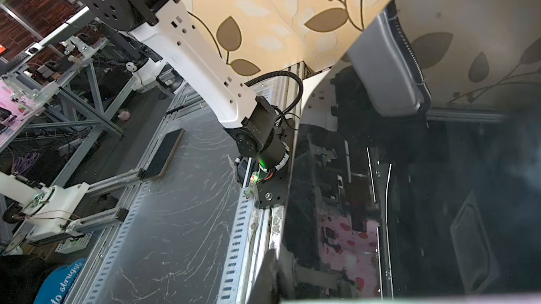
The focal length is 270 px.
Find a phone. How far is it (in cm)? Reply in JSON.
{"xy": [158, 164], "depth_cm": 77.1}
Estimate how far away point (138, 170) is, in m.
0.783
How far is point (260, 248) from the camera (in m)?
0.454
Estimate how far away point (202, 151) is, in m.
0.726
